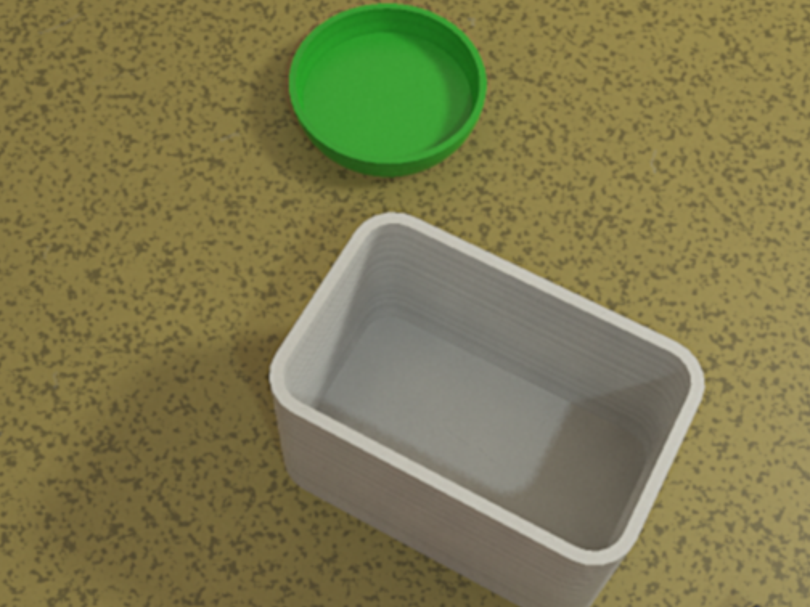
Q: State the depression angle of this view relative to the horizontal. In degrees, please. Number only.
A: 63
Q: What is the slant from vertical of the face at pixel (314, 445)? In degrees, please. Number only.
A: 0
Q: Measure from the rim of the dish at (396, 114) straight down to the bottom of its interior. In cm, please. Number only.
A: 0.9
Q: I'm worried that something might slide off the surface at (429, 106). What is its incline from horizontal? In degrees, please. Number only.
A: 0
